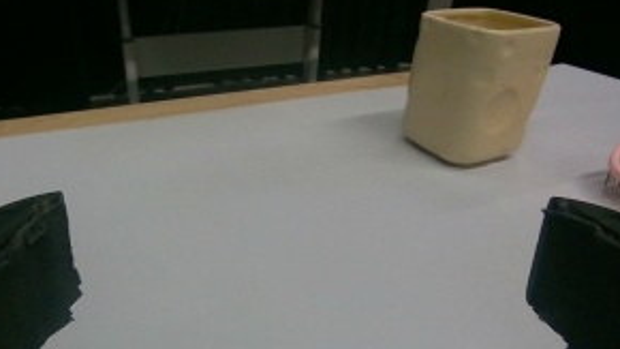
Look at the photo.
the cream square ceramic cup @ x=484, y=50 width ... 10 centimeters.
